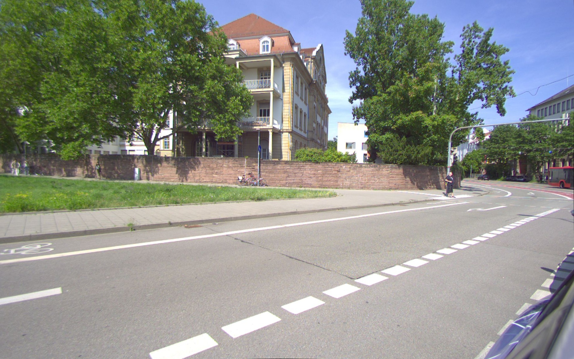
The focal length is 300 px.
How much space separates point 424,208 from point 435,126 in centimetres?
1509

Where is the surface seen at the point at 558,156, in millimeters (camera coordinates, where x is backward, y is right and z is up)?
(-70351, 65241, 4390)

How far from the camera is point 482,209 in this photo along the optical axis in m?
13.9

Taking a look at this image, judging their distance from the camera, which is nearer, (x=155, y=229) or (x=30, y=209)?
(x=155, y=229)

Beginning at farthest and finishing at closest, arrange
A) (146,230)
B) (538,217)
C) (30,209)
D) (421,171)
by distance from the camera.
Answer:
(421,171) > (538,217) > (30,209) > (146,230)

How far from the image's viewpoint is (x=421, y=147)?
26.8m

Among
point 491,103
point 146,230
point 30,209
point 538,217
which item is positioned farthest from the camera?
point 491,103

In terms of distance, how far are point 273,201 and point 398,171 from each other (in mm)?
17692

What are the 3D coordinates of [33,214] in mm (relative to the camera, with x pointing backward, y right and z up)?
(-8625, -7241, -1065)

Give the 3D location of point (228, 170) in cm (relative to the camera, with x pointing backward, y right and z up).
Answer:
(-2566, -471, 50)

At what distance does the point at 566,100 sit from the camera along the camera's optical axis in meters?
68.3

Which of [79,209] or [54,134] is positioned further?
[54,134]

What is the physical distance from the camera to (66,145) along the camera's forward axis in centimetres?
2906

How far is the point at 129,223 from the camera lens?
7814mm

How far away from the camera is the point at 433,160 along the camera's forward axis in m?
31.0

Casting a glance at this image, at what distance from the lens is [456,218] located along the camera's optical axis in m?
10.6

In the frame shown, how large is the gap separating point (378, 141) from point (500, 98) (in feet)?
34.9

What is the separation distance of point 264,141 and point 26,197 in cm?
2920

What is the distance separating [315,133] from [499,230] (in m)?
44.3

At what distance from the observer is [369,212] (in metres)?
12.3

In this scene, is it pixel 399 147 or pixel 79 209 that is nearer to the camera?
pixel 79 209

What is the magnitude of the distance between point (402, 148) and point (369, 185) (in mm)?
4787

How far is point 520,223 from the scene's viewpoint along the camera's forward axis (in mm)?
9733
